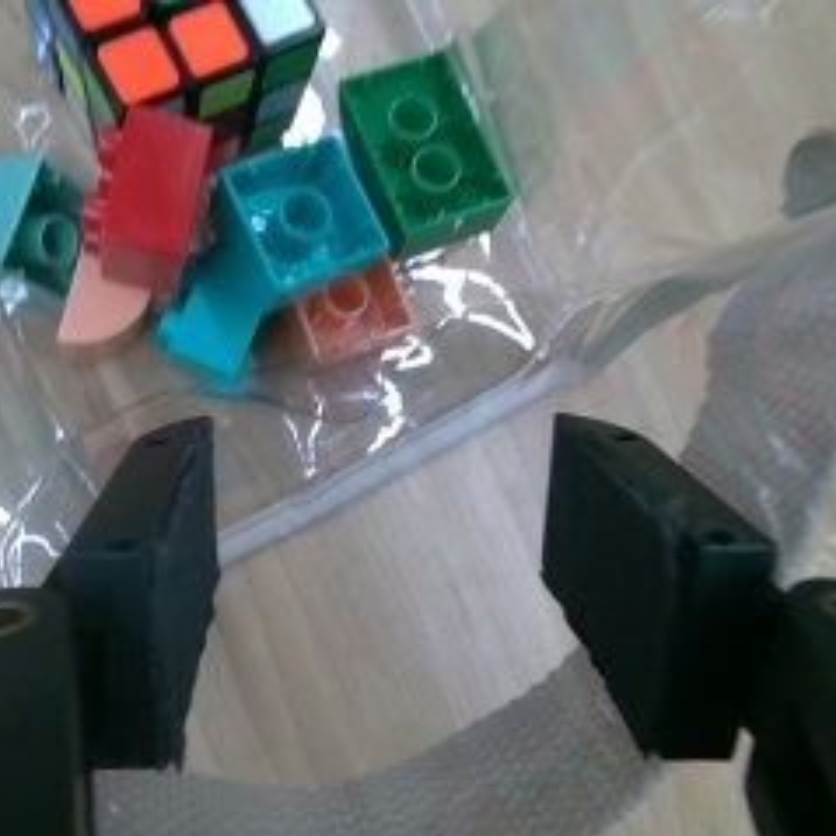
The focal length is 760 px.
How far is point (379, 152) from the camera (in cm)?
20.7
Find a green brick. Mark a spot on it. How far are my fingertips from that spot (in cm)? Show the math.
Where the fingertips would meet: at (380, 478), depth ≈ 11.2 cm
Green brick: at (428, 148), depth ≈ 20.0 cm
Forward = object depth - fingertip depth = 20.0 - 11.2 = 8.8 cm
Right of the fingertips ≈ 2.0 cm
Down from the fingertips ≈ -8.1 cm
Straight-line distance = √(forward² + right² + down²) = √(8.8² + 2.0² + (-8.1)²) = 12.1 cm
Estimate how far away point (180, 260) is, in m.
0.168
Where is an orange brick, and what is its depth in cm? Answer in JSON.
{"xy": [351, 306], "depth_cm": 21.2}
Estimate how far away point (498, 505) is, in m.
0.245
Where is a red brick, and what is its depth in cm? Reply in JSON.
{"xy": [152, 187], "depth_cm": 16.3}
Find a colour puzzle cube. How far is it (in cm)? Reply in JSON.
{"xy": [183, 54], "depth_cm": 17.3}
